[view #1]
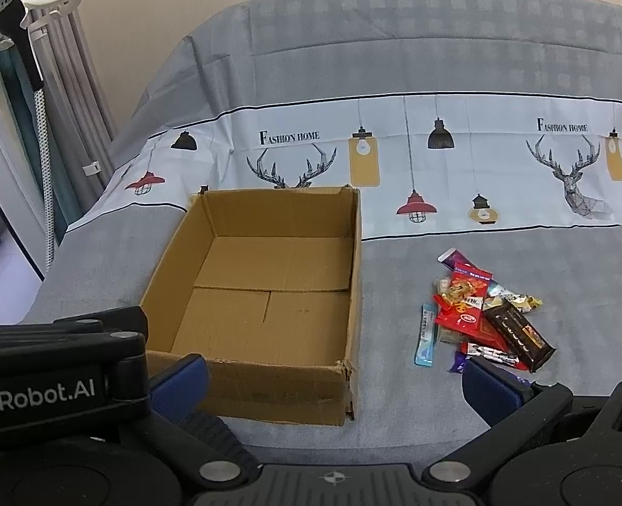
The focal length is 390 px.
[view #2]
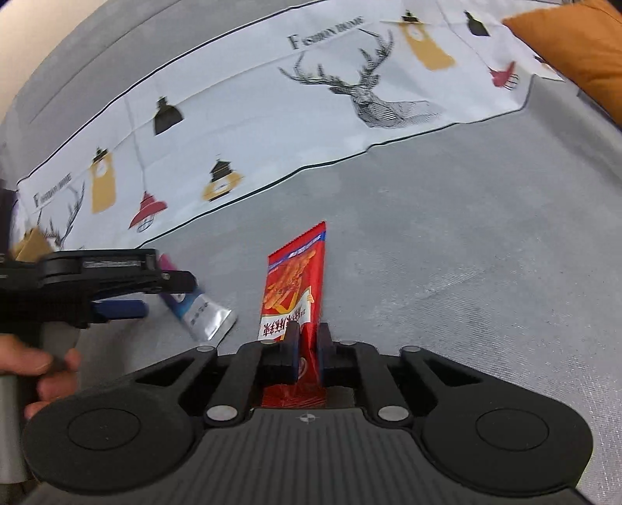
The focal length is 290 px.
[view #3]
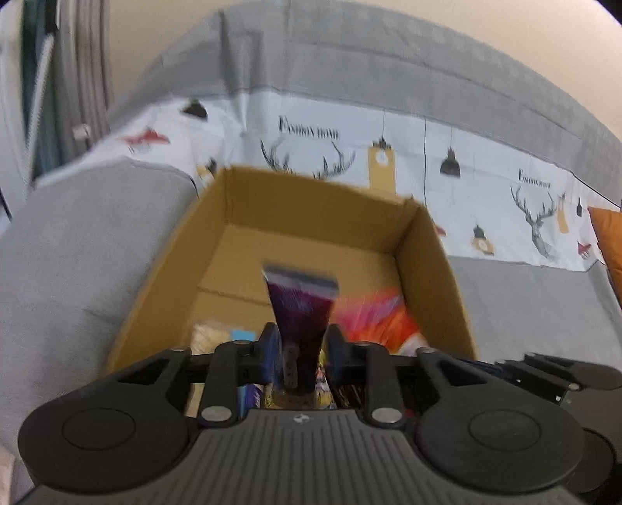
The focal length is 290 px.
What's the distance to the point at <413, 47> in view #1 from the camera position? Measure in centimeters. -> 72.6 cm
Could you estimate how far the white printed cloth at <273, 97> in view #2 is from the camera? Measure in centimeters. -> 38.0 cm
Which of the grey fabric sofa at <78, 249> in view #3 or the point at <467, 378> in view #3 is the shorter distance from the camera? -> The point at <467, 378> in view #3
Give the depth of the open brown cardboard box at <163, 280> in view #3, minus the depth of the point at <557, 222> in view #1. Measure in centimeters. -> -43.7 cm
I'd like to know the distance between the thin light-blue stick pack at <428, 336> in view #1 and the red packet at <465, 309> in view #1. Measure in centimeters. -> 6.7 cm
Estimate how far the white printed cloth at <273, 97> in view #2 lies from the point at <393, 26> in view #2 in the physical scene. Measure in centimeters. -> 23.5 cm
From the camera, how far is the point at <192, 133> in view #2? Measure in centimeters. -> 39.2 cm
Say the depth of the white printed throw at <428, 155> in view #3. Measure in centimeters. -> 54.9 cm
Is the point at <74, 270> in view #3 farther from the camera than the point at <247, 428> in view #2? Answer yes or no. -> Yes
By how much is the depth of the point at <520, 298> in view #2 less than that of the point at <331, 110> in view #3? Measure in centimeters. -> 36.9 cm
